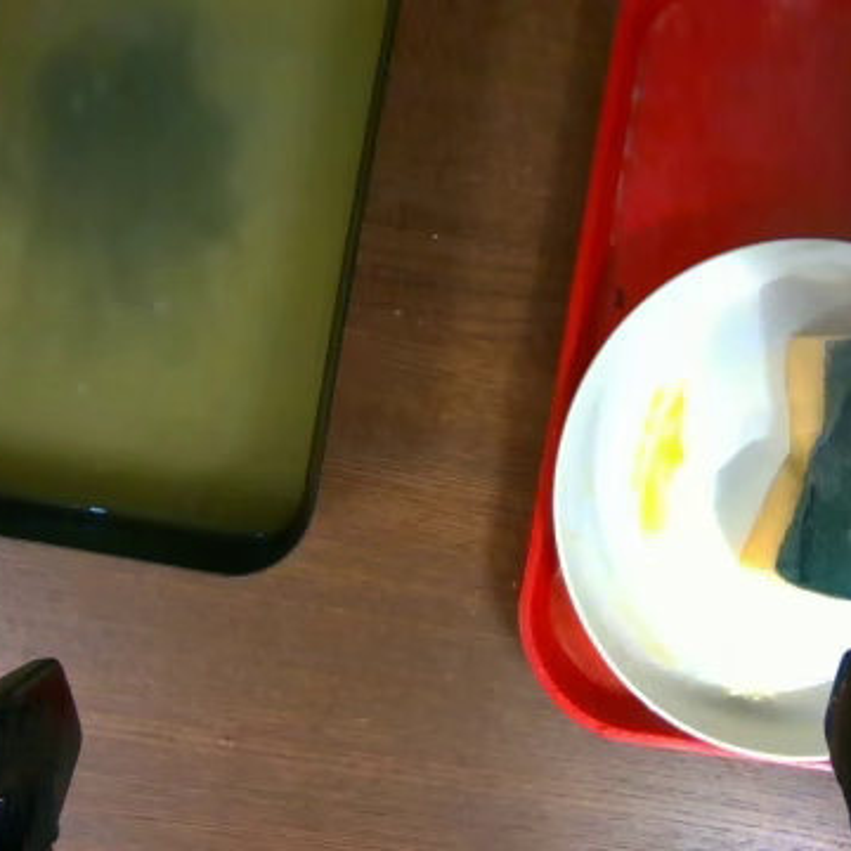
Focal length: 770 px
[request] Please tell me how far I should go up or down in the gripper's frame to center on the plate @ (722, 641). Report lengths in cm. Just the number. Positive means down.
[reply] 12.9
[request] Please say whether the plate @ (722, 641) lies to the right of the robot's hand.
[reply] Yes.
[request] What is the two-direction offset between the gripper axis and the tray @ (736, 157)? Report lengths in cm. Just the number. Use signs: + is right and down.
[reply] (10.7, -3.6)
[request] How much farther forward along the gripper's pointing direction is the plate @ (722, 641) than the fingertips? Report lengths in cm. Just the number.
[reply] 15.6
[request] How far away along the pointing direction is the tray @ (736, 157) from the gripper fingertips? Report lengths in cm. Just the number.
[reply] 23.9
